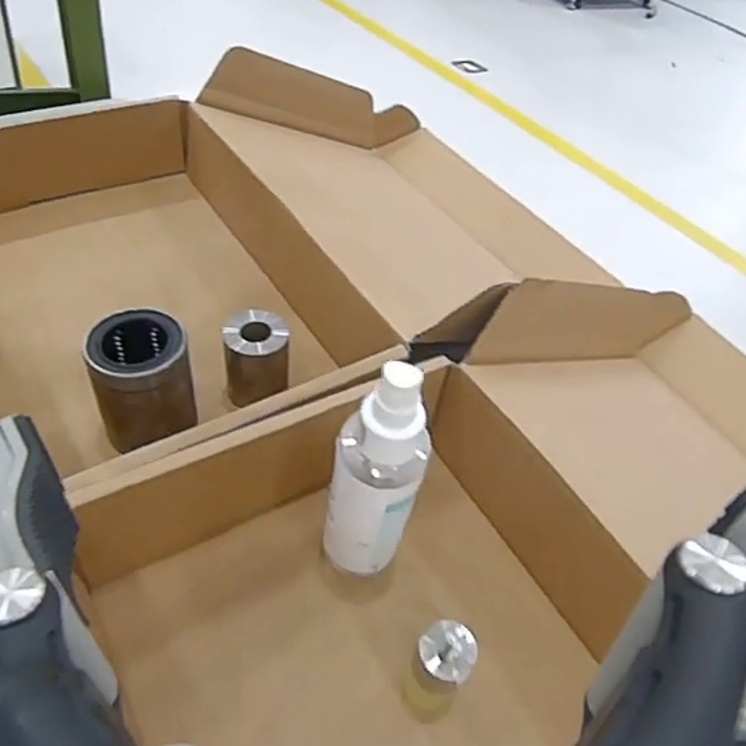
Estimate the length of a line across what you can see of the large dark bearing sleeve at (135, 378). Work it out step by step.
True span ≈ 4.9 cm
Opposite edges: (93, 391), (190, 362)
Apparent span = sqrt((190 - 93)^2 + (391 - 362)^2) = 101 px
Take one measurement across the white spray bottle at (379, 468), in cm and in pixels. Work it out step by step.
True span ≈ 4.0 cm
Opposite edges: (334, 453), (422, 483)
Apparent span = sqrt((422 - 334)^2 + (483 - 453)^2) = 93 px
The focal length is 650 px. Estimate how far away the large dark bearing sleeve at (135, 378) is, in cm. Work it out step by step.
Distance = focal length * true span / apparent span = 650 * 4.9 / 101 = 31.5 cm
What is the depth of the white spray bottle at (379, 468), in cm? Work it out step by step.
Distance = focal length * true span / apparent span = 650 * 4.0 / 93 = 28.0 cm
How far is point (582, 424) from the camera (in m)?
0.364
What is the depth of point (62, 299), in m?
0.439
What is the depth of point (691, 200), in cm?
199.3
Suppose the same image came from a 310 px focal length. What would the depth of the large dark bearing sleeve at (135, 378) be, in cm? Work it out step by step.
Distance = focal length * true span / apparent span = 310 * 4.9 / 101 = 15.0 cm
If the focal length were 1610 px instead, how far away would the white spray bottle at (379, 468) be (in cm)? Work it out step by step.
Distance = focal length * true span / apparent span = 1610 * 4.0 / 93 = 69.2 cm
